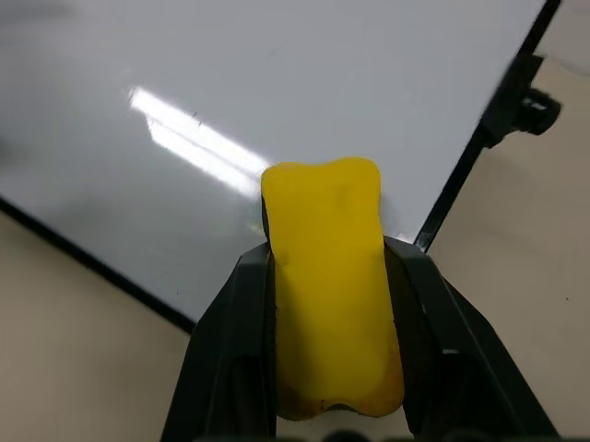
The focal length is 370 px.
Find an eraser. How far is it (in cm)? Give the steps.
Position in the image: (327, 275)
Endpoints: (322, 164), (341, 405)
Size in pixels = √((341 − 322)² + (405 − 164)²) = 242 px
Real size ≈ 6.1 cm
Distance = focal length × real size ÷ size in pixels = 370 × 6.1 ÷ 242 = 9.3 cm
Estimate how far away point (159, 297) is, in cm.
10.6
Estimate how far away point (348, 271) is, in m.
0.090
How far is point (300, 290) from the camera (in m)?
0.088
